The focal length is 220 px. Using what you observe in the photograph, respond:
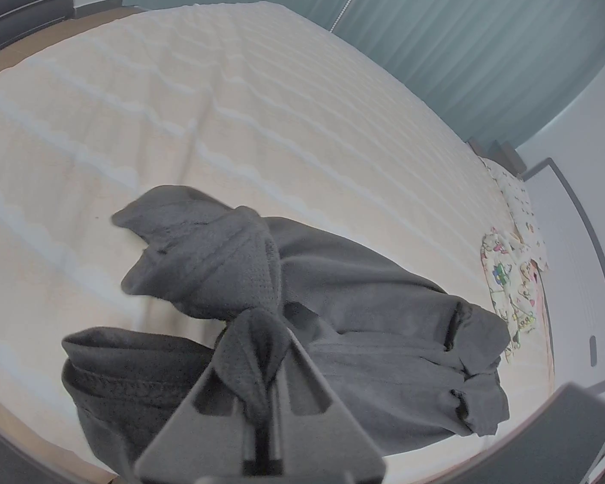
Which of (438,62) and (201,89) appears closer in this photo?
(201,89)

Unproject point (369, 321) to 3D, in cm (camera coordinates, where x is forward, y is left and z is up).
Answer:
(18.7, -5.8, -6.7)

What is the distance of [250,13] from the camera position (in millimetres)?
458

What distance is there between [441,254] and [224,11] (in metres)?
0.747

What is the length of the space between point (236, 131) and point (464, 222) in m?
0.533

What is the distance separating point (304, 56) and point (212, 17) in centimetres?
24.0

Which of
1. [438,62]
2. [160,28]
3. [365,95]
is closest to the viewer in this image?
[160,28]

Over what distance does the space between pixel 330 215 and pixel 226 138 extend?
132mm

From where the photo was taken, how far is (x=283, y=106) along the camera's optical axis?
0.897ft

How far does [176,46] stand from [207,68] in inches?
3.06

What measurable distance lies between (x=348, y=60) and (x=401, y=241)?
0.705 meters

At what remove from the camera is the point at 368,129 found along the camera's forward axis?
15.16 inches

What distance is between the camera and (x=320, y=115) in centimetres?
31.4

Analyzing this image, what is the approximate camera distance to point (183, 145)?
0.164m

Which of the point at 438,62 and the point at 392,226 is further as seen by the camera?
the point at 438,62

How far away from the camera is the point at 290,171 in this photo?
0.738 feet

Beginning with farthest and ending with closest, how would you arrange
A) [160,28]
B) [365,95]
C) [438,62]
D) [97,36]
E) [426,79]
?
[426,79], [438,62], [365,95], [160,28], [97,36]

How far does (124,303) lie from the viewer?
10.3 cm

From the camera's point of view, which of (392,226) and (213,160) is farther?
(392,226)

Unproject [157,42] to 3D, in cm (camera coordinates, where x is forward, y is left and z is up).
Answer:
(19.9, 20.0, 28.9)

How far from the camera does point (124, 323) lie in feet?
0.326

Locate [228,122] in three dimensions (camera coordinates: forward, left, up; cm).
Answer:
(20.5, 7.5, 12.6)

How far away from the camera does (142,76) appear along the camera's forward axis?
0.537ft
